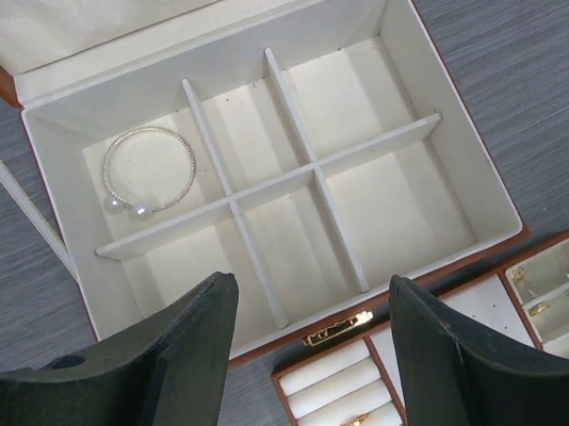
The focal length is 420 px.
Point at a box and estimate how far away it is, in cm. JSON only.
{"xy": [346, 174], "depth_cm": 27.8}
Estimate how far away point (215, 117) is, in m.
0.281
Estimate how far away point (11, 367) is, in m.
0.259
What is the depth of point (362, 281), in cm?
23.5
